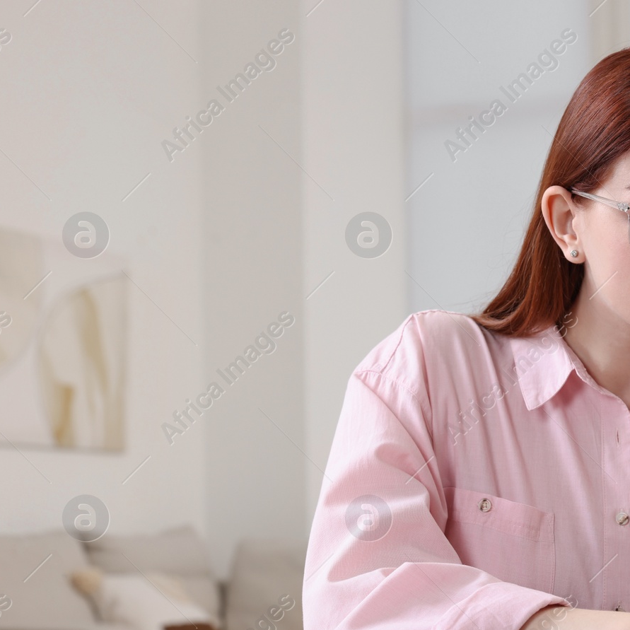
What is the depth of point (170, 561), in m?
5.217
